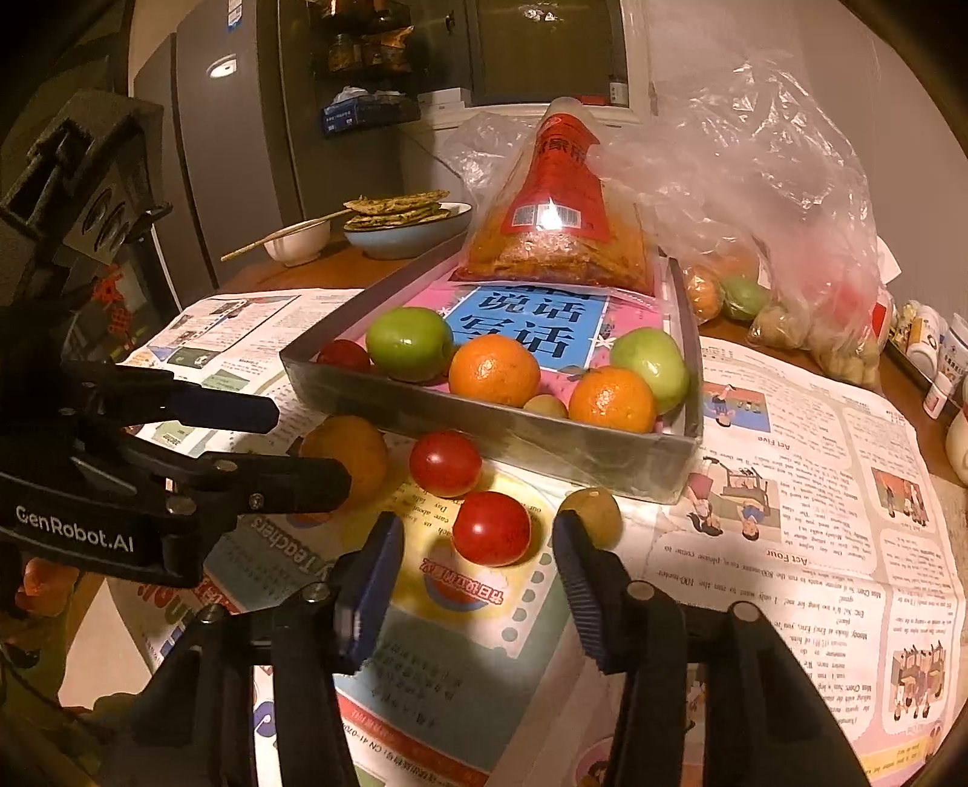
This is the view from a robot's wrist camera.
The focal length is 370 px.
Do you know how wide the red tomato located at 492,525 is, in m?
0.028 meters
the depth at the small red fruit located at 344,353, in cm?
19.4 centimeters
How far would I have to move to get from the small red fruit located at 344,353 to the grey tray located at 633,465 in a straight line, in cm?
15.8 centimeters
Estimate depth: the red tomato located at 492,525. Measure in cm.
12.6 centimeters
